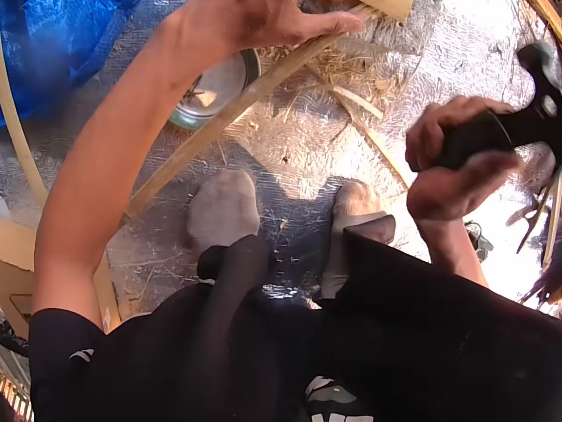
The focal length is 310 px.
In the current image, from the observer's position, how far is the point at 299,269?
500mm

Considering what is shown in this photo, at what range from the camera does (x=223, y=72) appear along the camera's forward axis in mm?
328

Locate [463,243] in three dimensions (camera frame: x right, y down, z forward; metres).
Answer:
(0.179, 0.035, 0.262)

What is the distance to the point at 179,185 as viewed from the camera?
397 millimetres

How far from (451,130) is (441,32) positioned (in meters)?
0.242

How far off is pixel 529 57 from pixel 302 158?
1.374 feet

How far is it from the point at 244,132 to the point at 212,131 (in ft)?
0.326

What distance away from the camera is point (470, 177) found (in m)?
0.163

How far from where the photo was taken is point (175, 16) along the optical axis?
0.602 feet

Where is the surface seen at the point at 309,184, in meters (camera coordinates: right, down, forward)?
(0.038, -0.036, 0.412)

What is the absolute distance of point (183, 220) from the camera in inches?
16.86

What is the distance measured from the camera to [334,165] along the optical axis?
403 mm

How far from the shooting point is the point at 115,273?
48.0 cm

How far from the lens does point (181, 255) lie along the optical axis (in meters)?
0.478

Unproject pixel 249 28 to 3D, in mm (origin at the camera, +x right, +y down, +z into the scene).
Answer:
(-24, -131, 191)

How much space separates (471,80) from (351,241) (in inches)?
11.38

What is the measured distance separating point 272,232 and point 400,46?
30.3 cm

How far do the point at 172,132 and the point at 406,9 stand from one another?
0.998 ft
